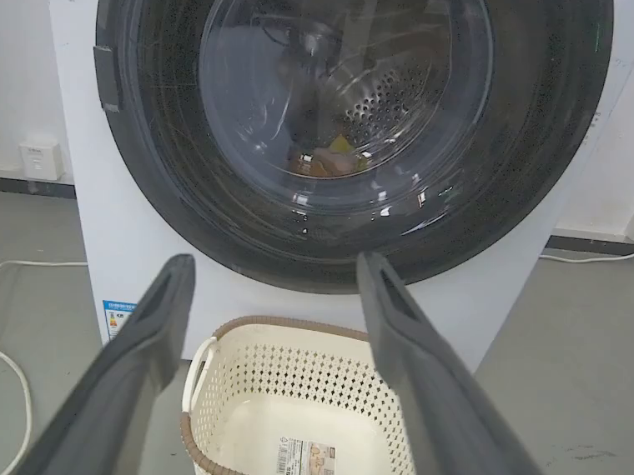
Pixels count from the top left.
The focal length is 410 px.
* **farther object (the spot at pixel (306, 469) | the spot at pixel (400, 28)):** The spot at pixel (306, 469).
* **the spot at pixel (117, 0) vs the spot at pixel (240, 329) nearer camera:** The spot at pixel (117, 0).
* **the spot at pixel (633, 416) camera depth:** 75 centimetres.
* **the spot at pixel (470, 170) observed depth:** 47 centimetres.
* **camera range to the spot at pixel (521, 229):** 55 centimetres.
